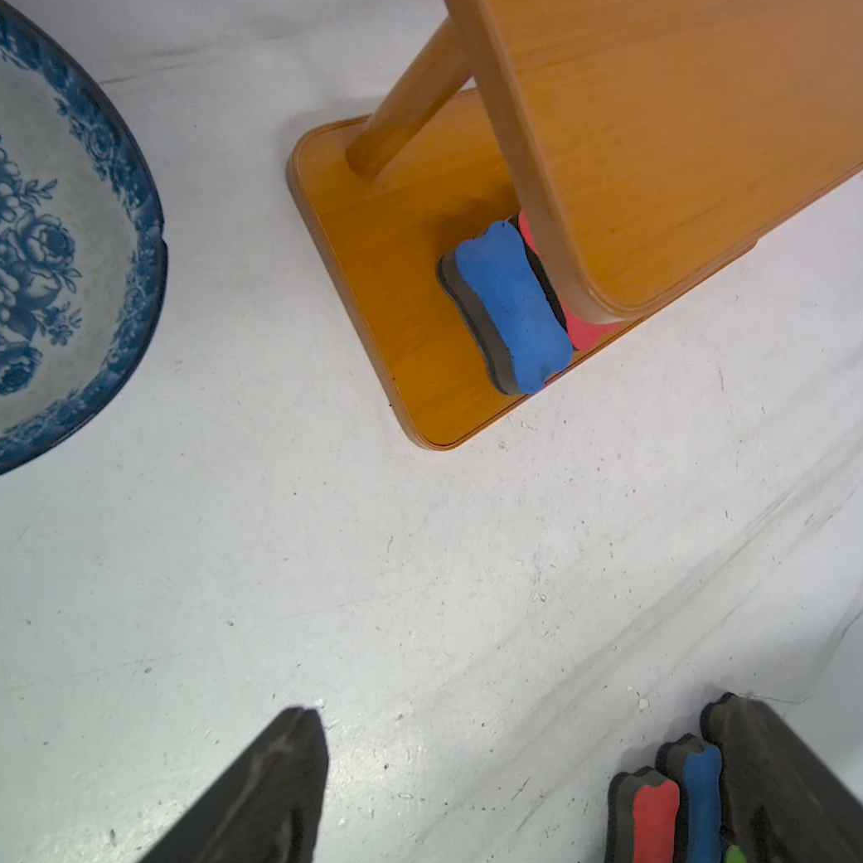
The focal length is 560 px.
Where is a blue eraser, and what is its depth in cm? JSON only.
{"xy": [490, 280], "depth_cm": 24.2}
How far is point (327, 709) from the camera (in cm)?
22.9
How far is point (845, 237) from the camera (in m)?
0.482
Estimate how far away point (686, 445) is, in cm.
35.9
